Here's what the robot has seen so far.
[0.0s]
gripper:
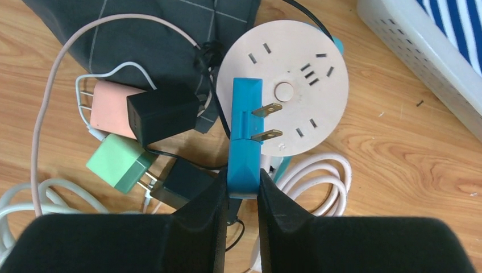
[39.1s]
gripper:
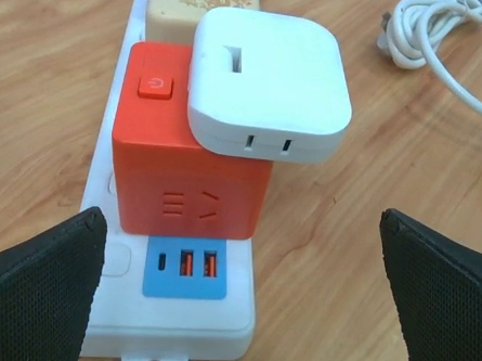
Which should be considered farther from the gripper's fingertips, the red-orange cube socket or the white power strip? the white power strip
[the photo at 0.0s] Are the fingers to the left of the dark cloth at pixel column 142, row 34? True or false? false
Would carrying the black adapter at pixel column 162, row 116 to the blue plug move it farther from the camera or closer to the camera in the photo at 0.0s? closer
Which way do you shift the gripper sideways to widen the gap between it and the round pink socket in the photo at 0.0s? left
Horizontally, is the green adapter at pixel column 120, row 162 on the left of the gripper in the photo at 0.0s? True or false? true
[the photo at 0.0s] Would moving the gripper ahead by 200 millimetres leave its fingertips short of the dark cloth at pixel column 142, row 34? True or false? false
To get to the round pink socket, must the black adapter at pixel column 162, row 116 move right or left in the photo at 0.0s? right
